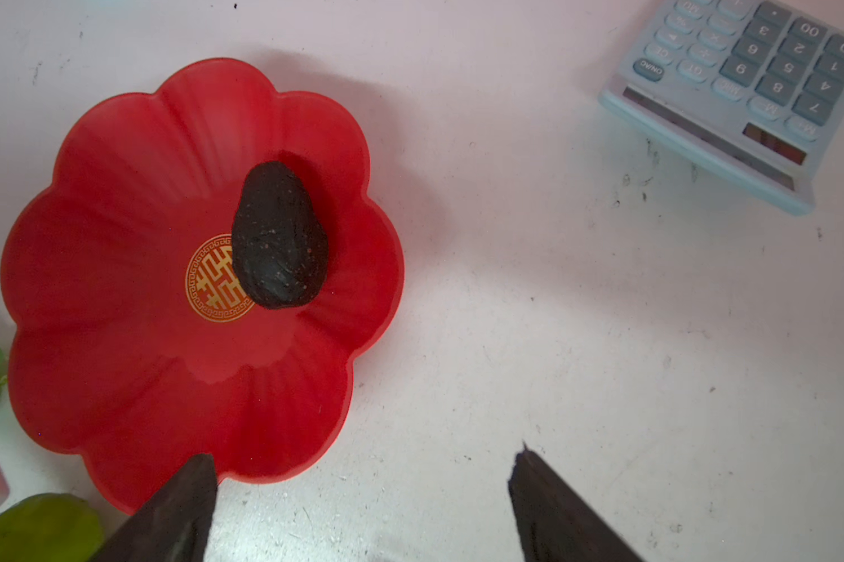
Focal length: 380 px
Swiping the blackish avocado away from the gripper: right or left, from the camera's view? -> Left
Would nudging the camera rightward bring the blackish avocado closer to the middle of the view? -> No
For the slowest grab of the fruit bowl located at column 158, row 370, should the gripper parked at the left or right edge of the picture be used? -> Right
